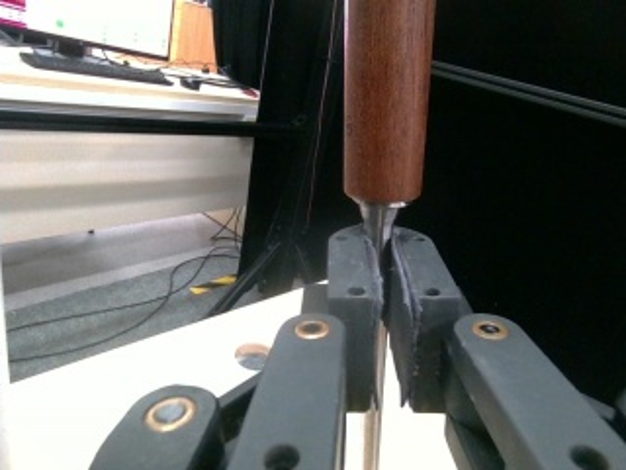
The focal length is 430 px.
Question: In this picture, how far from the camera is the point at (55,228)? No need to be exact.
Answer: About 1.4 m.

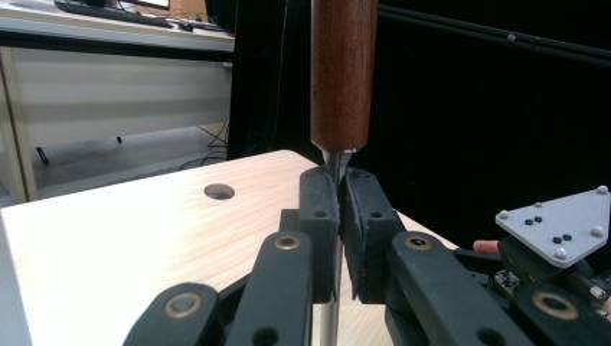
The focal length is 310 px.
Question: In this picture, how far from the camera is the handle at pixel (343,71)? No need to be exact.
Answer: About 0.1 m.

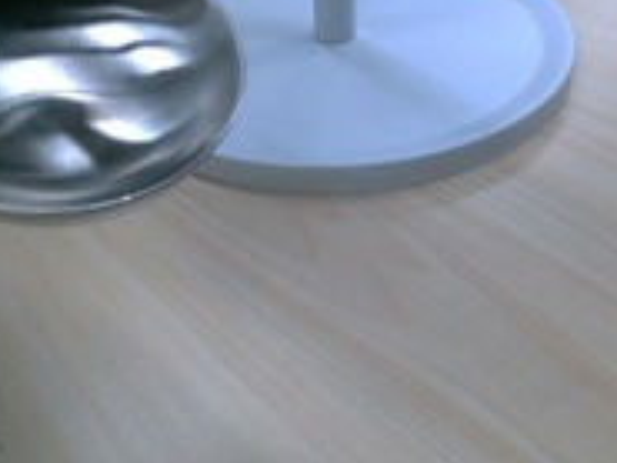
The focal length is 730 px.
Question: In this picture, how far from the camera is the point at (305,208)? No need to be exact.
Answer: About 0.3 m.

